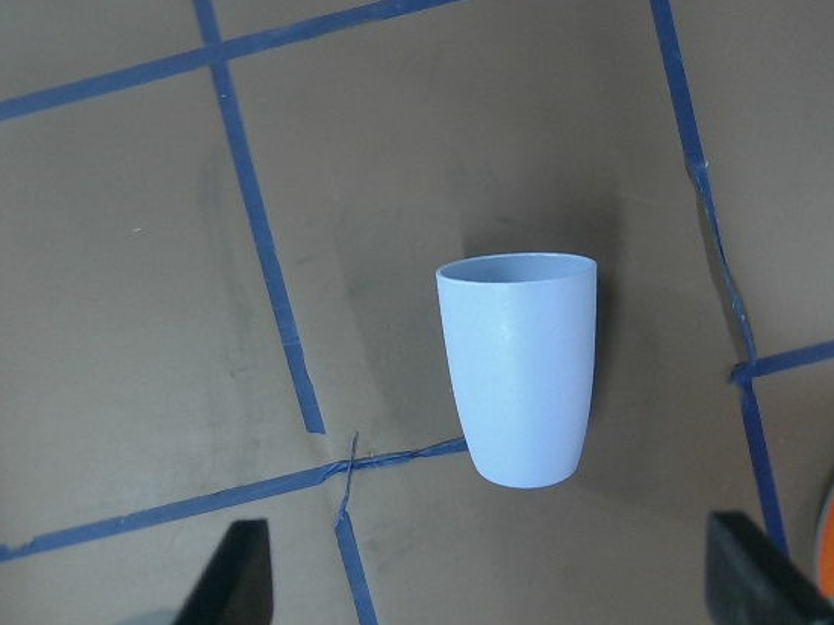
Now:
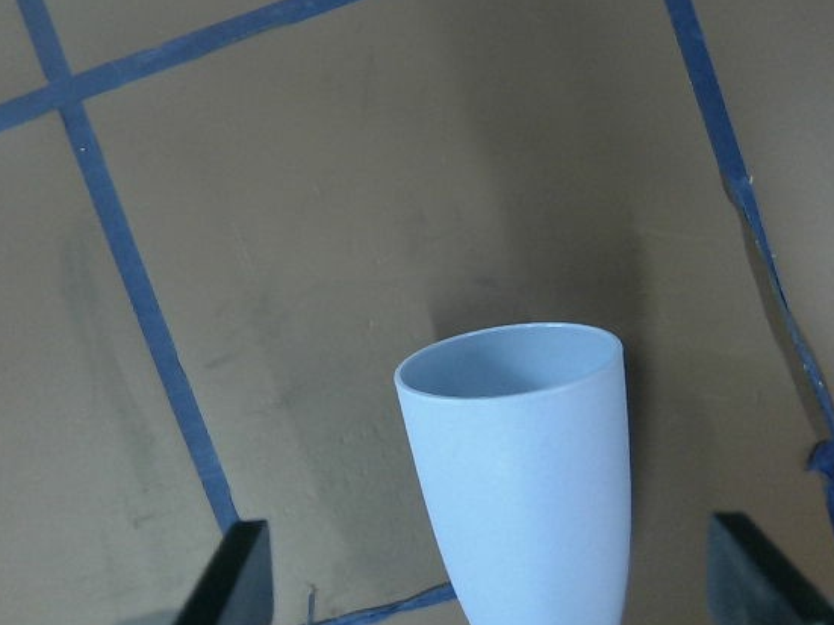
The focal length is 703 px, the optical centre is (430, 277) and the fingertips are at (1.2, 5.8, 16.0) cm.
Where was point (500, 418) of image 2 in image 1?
[508, 296]
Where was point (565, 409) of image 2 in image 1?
[552, 295]
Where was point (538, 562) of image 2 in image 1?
[525, 401]
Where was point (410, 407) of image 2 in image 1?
[446, 289]
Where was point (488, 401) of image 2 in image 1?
[500, 285]
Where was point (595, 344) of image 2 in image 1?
[578, 262]
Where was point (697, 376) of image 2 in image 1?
[653, 303]
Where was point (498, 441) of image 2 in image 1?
[505, 312]
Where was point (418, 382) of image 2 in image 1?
[452, 275]
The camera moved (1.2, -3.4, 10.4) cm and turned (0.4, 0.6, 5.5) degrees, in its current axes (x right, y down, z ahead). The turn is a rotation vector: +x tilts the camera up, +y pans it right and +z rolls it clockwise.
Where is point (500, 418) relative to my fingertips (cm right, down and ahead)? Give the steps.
Match in image 1: (508, 296)
Lens distortion: small
Corrected for the turn = (508, 296) rotated by (-0.4, -0.6, -5.5) degrees = (502, 294)
Shift in y = 294 - 418 = -124 px
Pixels from centre = 294 - 277 = 17 px
Depth = (focal length · move down - pixels from centre · move ahead) / shift = (703 · (-3.4) - 17 · 10.4) / (-124) = (-2390.2 - 176.8) / (-124) = -2567 / (-124) = 20.7 cm
Right of the camera = (x - centre x) · depth / focal length = (500 - 430) · 20.7 / 703 = 2.1 cm
Down from the camera = (y - centre y) · depth / focal length = (418 - 277) · 20.7 / 703 = 4.2 cm
From the fingertips = (right, down, depth) - fingertips = (2.1, 4.2, 20.7) - (1.2, 5.8, 16.0) = (0.9, -1.6, 4.7) cm
Is that point where the fingertips would close? no
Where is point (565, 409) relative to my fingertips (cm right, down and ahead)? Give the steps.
Match in image 1: (552, 295)
Lens distortion: small
Corrected for the turn = (552, 295) rotated by (-0.4, -0.6, -5.5) degrees = (546, 288)
Shift in y = 288 - 409 = -121 px
Pixels from centre = 288 - 277 = 11 px
Depth = (focal length · move down - pixels from centre · move ahead) / shift = (703 · (-3.4) - 11 · 10.4) / (-121) = (-2390.2 - 114.4) / (-121) = -2504.6 / (-121) = 20.7 cm
Right of the camera = (x - centre x) · depth / focal length = (565 - 430) · 20.7 / 703 = 4.0 cm
Down from the camera = (y - centre y) · depth / focal length = (409 - 277) · 20.7 / 703 = 3.9 cm
From the fingertips = (right, down, depth) - fingertips = (4.0, 3.9, 20.7) - (1.2, 5.8, 16.0) = (2.8, -1.9, 4.7) cm
Is that point where the fingertips would close? no
